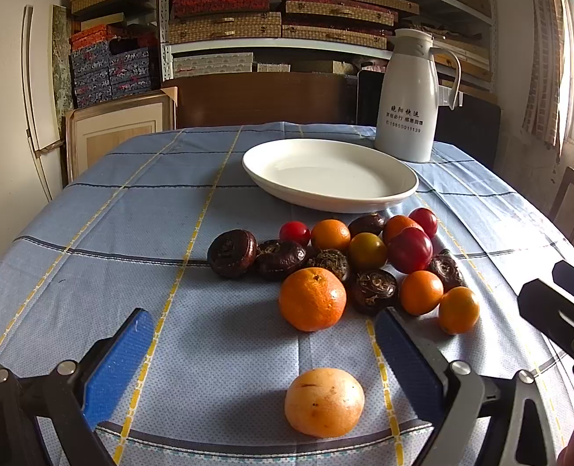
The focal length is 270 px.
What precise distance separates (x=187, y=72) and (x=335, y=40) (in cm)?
73.6

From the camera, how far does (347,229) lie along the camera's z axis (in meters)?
0.25

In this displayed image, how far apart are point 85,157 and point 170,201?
1.20 meters

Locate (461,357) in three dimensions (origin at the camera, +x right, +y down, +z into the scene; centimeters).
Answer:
(13.5, 9.3, 15.9)

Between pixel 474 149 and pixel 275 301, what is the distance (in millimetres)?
1570

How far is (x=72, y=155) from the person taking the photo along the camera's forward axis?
105.2cm

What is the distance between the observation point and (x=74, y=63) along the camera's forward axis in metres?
0.93

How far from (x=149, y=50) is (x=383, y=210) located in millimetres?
1388

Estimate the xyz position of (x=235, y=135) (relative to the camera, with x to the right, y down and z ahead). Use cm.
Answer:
(-12.1, -23.5, 61.5)

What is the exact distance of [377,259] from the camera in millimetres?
223

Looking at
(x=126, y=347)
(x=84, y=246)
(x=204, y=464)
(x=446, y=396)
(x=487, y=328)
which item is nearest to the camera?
(x=446, y=396)

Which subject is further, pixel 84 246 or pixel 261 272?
pixel 84 246

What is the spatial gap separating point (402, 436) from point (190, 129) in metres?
0.76

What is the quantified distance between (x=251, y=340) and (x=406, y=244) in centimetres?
14.4

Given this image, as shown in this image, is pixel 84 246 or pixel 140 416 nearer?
pixel 140 416

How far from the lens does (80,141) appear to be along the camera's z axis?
1.04 meters

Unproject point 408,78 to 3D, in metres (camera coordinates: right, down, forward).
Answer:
(0.258, -0.317, 0.456)

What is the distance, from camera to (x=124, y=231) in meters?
0.28

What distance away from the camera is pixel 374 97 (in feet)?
3.70

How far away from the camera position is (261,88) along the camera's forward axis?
1.15 meters

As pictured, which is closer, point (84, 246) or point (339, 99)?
point (84, 246)

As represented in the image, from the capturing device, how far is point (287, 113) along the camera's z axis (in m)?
1.21

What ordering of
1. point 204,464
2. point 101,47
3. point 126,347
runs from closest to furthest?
point 126,347 < point 204,464 < point 101,47
